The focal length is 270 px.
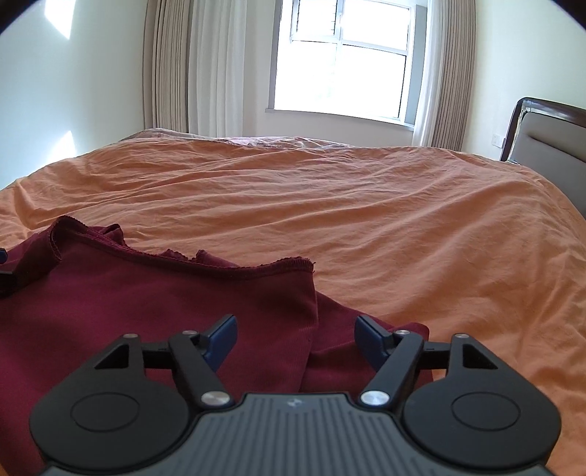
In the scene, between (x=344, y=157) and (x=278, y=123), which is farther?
(x=278, y=123)

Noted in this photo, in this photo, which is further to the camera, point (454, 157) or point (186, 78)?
point (186, 78)

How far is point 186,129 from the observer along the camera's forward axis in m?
2.436

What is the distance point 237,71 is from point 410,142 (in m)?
1.817

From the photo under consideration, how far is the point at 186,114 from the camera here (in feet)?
7.800

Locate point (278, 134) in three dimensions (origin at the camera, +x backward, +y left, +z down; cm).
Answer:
(-249.3, 16.9, -119.1)

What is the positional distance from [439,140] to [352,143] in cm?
85.3

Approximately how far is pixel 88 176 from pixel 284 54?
2606 mm

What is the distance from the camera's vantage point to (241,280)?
217 mm

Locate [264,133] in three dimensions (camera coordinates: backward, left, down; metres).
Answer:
(-2.498, 0.309, -1.215)

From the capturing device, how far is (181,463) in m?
0.035

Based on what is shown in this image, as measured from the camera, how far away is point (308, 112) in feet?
7.724

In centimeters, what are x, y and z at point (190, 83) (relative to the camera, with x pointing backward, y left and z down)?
(-218.0, 106.0, -173.0)

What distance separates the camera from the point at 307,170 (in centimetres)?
54.5

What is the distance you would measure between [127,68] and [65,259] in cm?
279.9

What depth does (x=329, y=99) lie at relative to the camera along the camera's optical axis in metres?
2.704

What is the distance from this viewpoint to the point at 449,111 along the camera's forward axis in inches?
76.55

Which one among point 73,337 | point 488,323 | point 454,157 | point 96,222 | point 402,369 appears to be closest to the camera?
point 402,369

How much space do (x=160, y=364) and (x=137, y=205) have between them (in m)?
0.357

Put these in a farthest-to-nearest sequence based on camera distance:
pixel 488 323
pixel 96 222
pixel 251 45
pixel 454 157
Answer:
pixel 251 45, pixel 454 157, pixel 96 222, pixel 488 323

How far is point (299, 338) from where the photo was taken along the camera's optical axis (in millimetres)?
170

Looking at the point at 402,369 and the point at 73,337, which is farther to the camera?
the point at 73,337

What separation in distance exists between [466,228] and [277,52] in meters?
2.594
